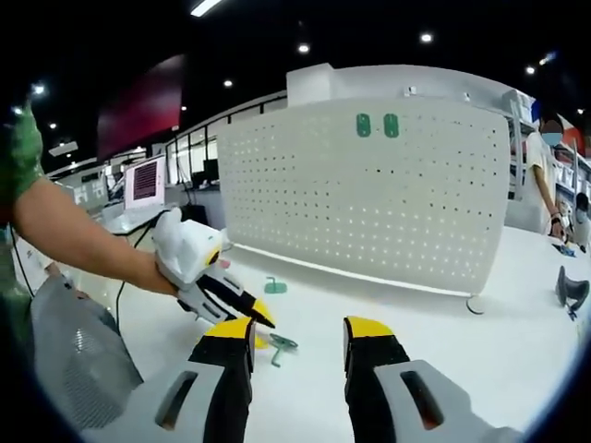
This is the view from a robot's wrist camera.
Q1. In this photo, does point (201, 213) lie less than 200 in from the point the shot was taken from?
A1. Yep.

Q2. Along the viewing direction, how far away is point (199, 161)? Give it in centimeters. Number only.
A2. 505.0

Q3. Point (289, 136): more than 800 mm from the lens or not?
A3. Nope.

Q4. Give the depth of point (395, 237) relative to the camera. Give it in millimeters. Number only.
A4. 341

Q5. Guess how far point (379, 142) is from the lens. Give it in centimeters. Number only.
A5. 30.1

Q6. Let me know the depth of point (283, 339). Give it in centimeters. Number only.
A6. 24.2

